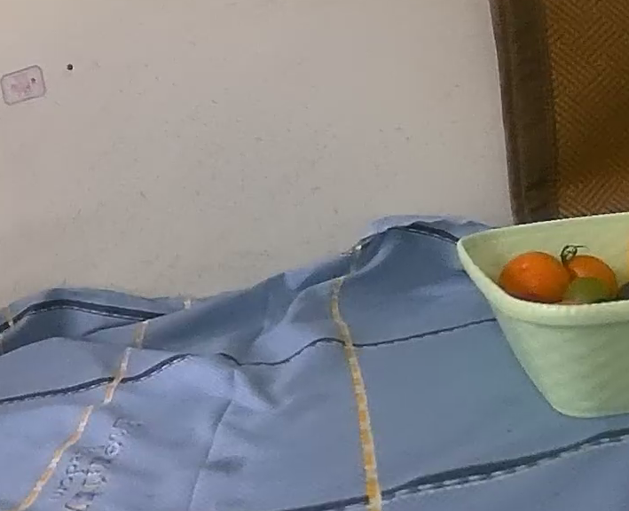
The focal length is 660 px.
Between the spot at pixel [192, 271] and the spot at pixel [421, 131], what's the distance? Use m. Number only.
0.200
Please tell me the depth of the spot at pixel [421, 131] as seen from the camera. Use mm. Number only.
480
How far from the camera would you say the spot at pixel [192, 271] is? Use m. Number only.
0.493
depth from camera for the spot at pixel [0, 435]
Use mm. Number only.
343
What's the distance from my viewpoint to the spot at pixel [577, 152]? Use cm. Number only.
46.9
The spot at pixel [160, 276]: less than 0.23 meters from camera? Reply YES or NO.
NO.
